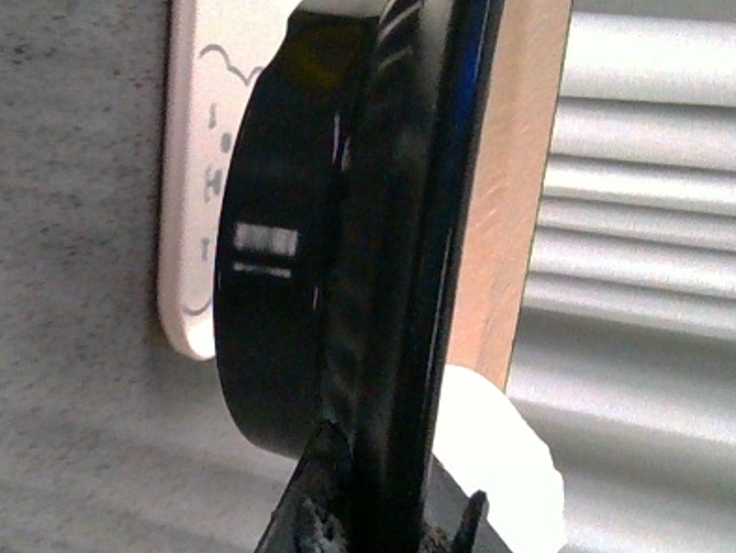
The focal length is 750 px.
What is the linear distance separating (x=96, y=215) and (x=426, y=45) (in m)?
0.182

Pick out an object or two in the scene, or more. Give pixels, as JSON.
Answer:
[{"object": "tray", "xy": [245, 45]}, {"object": "bun", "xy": [507, 466]}]

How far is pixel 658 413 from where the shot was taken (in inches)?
21.78

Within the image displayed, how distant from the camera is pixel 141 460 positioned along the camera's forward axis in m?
0.290

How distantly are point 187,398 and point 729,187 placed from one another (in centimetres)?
37.7

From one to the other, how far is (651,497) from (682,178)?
0.792ft

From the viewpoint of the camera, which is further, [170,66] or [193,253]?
[193,253]

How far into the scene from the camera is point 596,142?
0.519 meters

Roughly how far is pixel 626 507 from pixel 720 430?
0.090m

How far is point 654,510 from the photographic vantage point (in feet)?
1.901

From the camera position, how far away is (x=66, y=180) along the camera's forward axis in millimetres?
215

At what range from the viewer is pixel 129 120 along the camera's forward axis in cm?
24.7

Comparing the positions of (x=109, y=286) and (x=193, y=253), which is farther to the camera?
(x=193, y=253)

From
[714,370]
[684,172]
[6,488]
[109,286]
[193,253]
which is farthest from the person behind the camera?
[714,370]

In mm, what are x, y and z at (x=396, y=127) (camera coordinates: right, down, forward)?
(3, -16, 83)

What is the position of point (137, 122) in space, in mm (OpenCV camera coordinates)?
(-80, -54, 251)

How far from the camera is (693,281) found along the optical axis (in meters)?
0.524

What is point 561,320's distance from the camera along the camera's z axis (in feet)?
1.885
